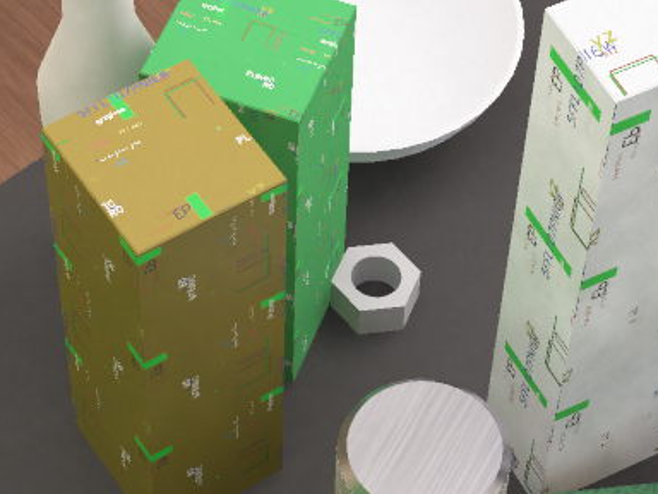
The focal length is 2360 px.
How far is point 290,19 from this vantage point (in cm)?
101.4

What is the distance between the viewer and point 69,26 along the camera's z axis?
3.370 ft

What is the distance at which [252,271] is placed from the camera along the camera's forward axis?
3.175ft

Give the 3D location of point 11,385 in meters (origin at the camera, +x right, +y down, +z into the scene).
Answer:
(-0.153, 0.066, 1.136)

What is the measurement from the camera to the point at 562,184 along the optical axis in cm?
93.5

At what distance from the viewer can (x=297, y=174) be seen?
100.9 centimetres

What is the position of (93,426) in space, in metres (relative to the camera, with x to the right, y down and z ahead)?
(-0.109, 0.083, 1.094)

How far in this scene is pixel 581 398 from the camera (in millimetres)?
1036

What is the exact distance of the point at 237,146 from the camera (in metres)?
0.94

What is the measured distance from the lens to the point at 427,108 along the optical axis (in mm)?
1238
